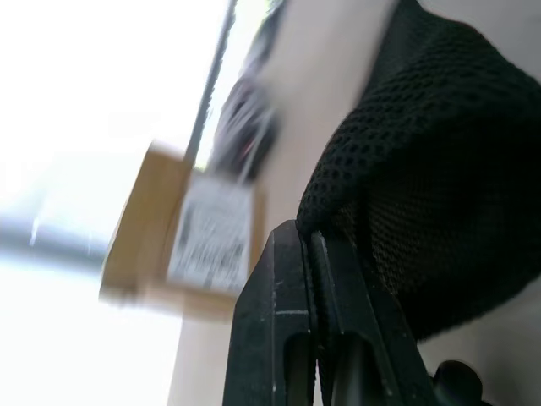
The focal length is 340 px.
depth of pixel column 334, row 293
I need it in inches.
around 2.4 in
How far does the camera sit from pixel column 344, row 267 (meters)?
around 0.065 m
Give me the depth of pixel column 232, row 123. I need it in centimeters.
around 44.7 cm
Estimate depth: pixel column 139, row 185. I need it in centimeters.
around 31.7 cm
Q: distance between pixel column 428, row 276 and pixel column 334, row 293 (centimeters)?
around 4.0 cm
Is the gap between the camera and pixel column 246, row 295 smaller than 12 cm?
yes
